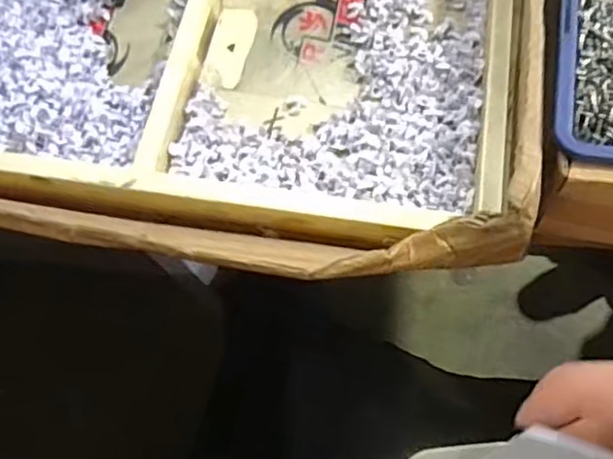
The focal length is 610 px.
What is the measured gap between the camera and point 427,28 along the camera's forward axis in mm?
318

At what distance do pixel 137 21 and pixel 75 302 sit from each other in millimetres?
909

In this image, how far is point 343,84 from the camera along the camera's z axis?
313 millimetres

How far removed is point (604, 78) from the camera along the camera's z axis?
26.0cm

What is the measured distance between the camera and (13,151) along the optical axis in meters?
0.303

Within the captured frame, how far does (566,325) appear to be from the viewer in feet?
3.324

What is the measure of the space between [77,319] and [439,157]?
1022mm

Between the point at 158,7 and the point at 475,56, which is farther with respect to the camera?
the point at 158,7

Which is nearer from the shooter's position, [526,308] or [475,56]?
[475,56]

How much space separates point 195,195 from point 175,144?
0.099 ft

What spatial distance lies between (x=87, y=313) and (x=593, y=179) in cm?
107.6

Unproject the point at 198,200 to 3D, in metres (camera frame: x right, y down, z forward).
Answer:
(-0.049, -0.014, 0.285)

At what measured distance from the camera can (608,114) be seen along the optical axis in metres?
0.253

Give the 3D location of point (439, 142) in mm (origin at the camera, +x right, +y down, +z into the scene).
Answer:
(64, -42, 289)

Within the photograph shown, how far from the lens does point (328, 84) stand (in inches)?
12.37

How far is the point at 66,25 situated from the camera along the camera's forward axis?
33.0 centimetres

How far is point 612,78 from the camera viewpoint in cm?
26.1

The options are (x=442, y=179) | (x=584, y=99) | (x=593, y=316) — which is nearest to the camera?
(x=584, y=99)

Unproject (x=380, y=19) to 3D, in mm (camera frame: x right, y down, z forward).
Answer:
(40, -114, 322)

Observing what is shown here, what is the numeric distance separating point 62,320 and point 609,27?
1.092 m

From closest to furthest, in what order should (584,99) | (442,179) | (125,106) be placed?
(584,99) < (442,179) < (125,106)

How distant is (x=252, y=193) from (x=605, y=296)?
0.887m

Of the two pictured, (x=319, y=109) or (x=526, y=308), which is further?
(x=526, y=308)
